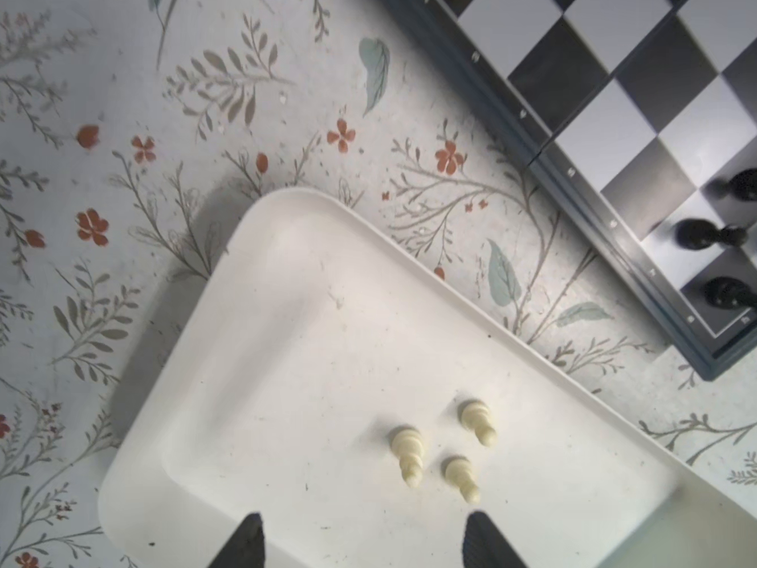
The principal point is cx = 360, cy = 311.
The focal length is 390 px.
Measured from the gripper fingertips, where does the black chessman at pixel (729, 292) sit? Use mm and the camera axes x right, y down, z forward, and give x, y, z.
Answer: (151, -60, 63)
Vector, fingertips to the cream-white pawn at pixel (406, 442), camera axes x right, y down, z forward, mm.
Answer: (23, 10, 104)
